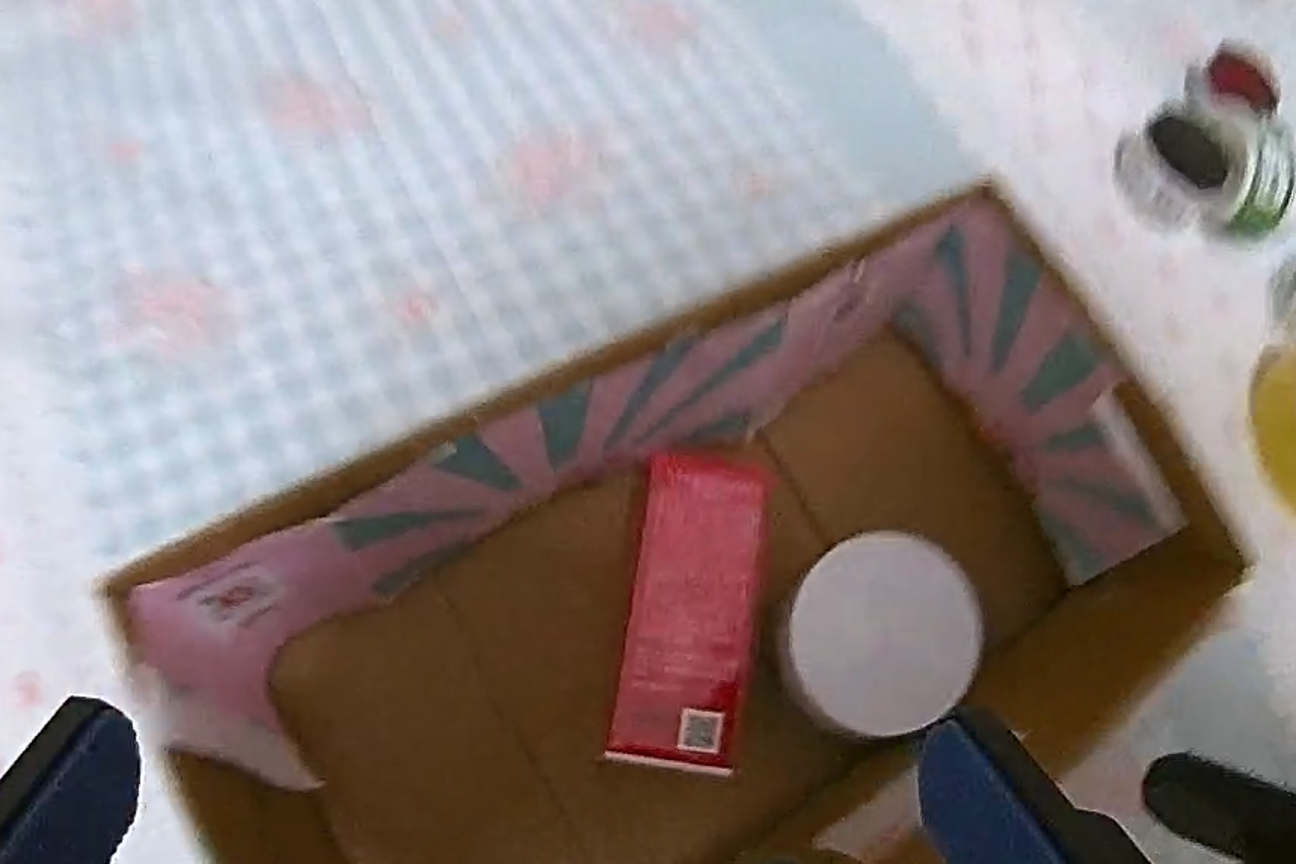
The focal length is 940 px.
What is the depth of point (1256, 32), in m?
0.461
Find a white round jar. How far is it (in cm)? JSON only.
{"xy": [887, 637], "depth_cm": 28.2}
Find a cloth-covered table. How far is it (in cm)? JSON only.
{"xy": [230, 125], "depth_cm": 37.8}
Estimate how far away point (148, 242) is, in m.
0.356
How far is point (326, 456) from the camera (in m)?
0.331
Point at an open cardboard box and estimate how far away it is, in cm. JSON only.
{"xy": [1108, 701], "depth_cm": 23.0}
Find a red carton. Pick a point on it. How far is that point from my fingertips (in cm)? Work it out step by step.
Where the fingertips would meet: at (534, 703), depth ≈ 13.1 cm
Red carton: at (687, 611), depth ≈ 28.4 cm
Forward = object depth - fingertip depth = 28.4 - 13.1 = 15.3 cm
Right of the fingertips ≈ 4.7 cm
Down from the fingertips ≈ 1.2 cm
Distance = √(forward² + right² + down²) = √(15.3² + 4.7² + 1.2²) = 16.1 cm
